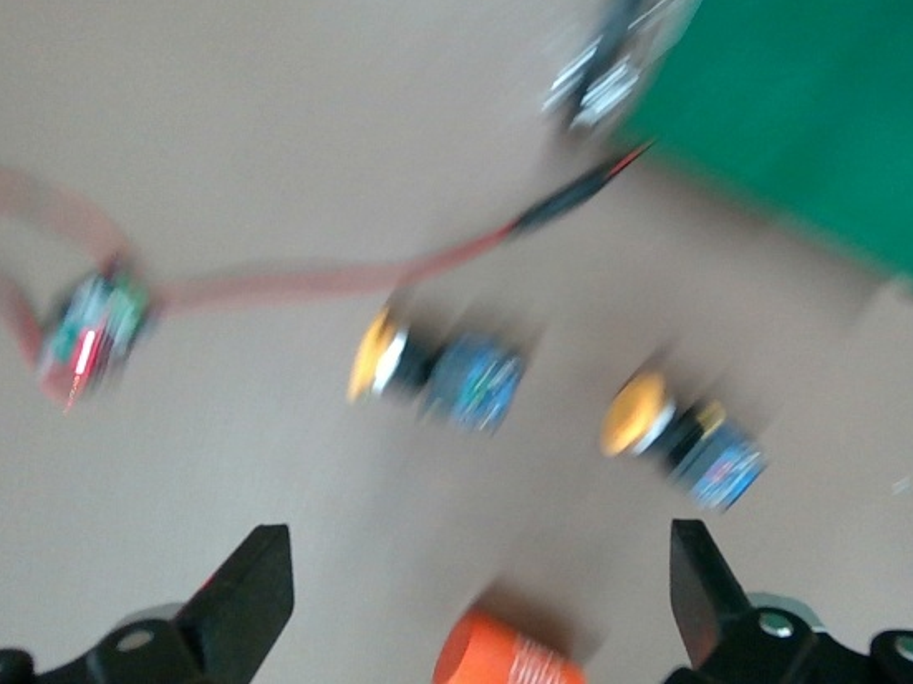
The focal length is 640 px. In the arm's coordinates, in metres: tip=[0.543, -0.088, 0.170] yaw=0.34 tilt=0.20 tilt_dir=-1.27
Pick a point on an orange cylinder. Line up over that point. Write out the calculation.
Orange cylinder: pixel (484, 651)
Going straight down, the gripper lands at: (507, 315)
Offset right in the image ≈ -0.017 m
Offset up in the image ≈ -0.187 m
Image right, in the arm's axes = (cos(yaw), sin(yaw)) = (cos(0.34), sin(0.34)) = (0.943, 0.333)
Image up, in the arm's axes = (-sin(yaw), cos(yaw)) = (-0.333, 0.943)
Move = offset right * image right + offset up * image up = -0.017 * (0.943, 0.333) + (-0.187) * (-0.333, 0.943) = (0.046, -0.182) m
Goal = tip + move = (0.543, -0.088) + (0.046, -0.182) = (0.589, -0.270) m
Distance to move = sqrt(0.046^2 + (-0.182)^2) = 0.188 m
Lined up before the move (within 0.02 m)? 0.188 >= 0.02, so no
